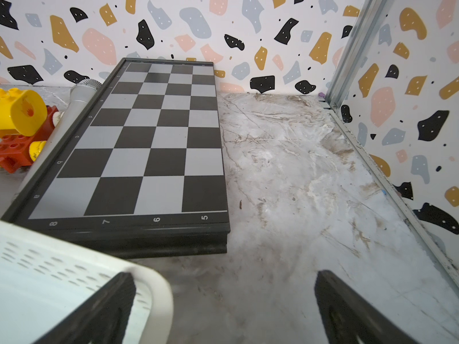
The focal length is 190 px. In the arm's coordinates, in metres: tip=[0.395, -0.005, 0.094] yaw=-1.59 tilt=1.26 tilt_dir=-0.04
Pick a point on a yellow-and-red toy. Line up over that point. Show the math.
Yellow-and-red toy: pixel (14, 125)
Where the gripper would land: (219, 318)
Offset right in the picture ≈ -0.234 m
Offset up in the picture ≈ 0.149 m
Picture right, in the arm's axes = (cos(yaw), sin(yaw)) = (cos(-1.59), sin(-1.59)) = (-0.019, -1.000)
Picture up, in the arm's axes = (-sin(yaw), cos(yaw)) = (1.000, -0.019)
Move = offset right × picture right + offset up × picture up = -0.234 × (-0.019, -1.000) + 0.149 × (1.000, -0.019) = (0.153, 0.231) m
Goal = tip + move = (0.395, -0.005) + (0.153, 0.231) = (0.548, 0.226) m
Length of the move = √(0.153² + 0.231²) = 0.277 m
Lined up to begin with (within 0.02 m)? 0.277 ≥ 0.02, so no
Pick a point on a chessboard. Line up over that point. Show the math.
Chessboard: pixel (148, 140)
Where the gripper would land: (219, 318)
Offset right in the picture ≈ -0.091 m
Offset up in the picture ≈ 0.150 m
Picture right, in the arm's axes = (cos(yaw), sin(yaw)) = (cos(-1.59), sin(-1.59)) = (-0.019, -1.000)
Picture up, in the arm's axes = (-sin(yaw), cos(yaw)) = (1.000, -0.019)
Move = offset right × picture right + offset up × picture up = -0.091 × (-0.019, -1.000) + 0.150 × (1.000, -0.019) = (0.152, 0.088) m
Goal = tip + move = (0.395, -0.005) + (0.152, 0.088) = (0.547, 0.083) m
Length of the move = √(0.152² + 0.088²) = 0.176 m
Lined up to begin with (within 0.02 m)? 0.176 ≥ 0.02, so no
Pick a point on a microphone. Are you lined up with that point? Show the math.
Microphone: pixel (73, 104)
Where the gripper would land: (219, 318)
Offset right in the picture ≈ -0.213 m
Offset up in the picture ≈ 0.216 m
Picture right, in the arm's axes = (cos(yaw), sin(yaw)) = (cos(-1.59), sin(-1.59)) = (-0.019, -1.000)
Picture up, in the arm's axes = (-sin(yaw), cos(yaw)) = (1.000, -0.019)
Move = offset right × picture right + offset up × picture up = -0.213 × (-0.019, -1.000) + 0.216 × (1.000, -0.019) = (0.220, 0.209) m
Goal = tip + move = (0.395, -0.005) + (0.220, 0.209) = (0.615, 0.204) m
Length of the move = √(0.220² + 0.209²) = 0.303 m
Lined up (within 0.02 m)? 0.303 ≥ 0.02, so no
